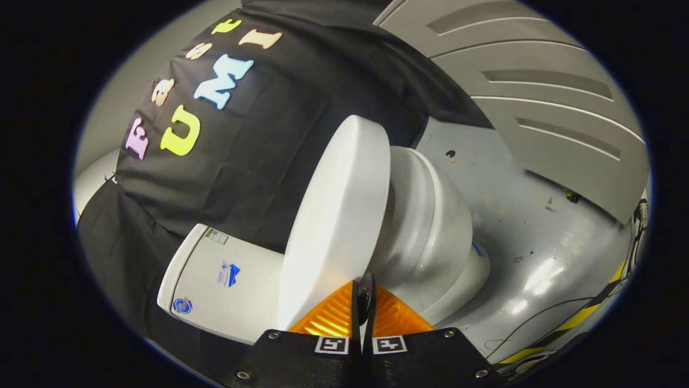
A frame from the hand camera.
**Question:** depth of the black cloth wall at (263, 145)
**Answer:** Somewhere near 0.911 meters.

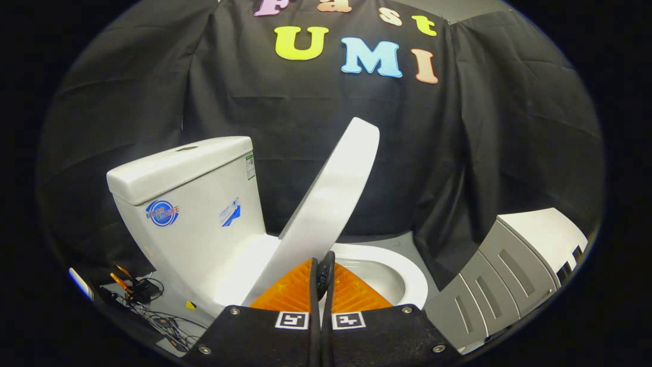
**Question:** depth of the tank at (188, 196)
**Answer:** Somewhere near 0.240 meters.

